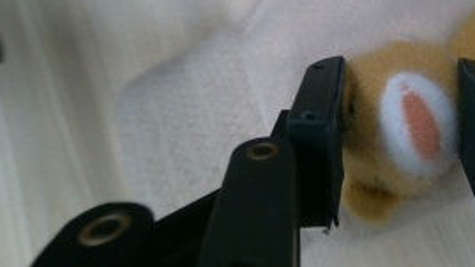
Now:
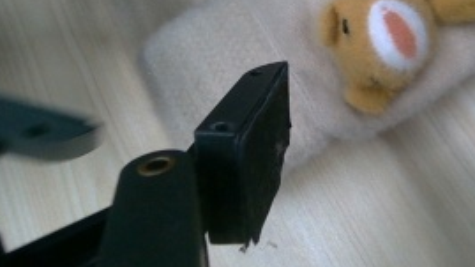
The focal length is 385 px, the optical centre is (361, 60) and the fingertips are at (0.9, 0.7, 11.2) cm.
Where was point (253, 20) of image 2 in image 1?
[247, 79]
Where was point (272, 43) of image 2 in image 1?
[264, 111]
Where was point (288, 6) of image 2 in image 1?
[287, 69]
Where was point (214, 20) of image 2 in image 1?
[205, 72]
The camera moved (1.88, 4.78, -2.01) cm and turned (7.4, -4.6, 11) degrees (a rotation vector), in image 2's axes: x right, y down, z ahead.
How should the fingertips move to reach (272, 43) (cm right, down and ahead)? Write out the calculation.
Match in image 1: (264, 111)
Lens distortion: small
Corrected for the turn = (264, 111) rotated by (-7.4, 4.6, -11) degrees = (310, 176)
Disparity in y = 176 − 43 = 133 px
Pixels from centre = 176 − 60 = 116 px
Depth = (focal length × move down − pixels from centre × move ahead) / disparity = (385 × 4.78 − 116 × (-2.01)) / 133 = (1840.3 − (-233.16)) / 133 = 2073.46 / 133 = 15.6 cm
Right of the camera = (x − centre x) × depth / focal length = (272 − 361) × 15.6 / 385 = -3.6 cm
Down from the camera = (y − centre y) × depth / focal length = (43 − 60) × 15.6 / 385 = -0.7 cm
From the fingertips = (right, down, depth) − fingertips = (-3.6, -0.7, 15.6) − (0.9, 0.7, 11.2) = (-4.5, -1.4, 4.4) cm
Is that point where the fingertips would close? no
